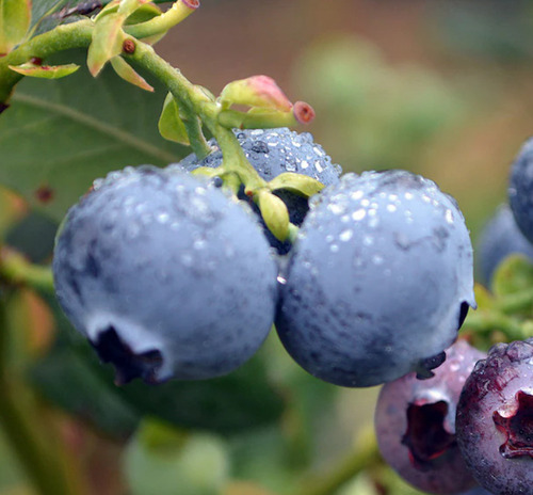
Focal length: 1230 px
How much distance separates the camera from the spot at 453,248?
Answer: 8.5 centimeters
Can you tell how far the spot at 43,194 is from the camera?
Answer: 12.3 centimeters
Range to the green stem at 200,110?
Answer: 9.0 centimeters
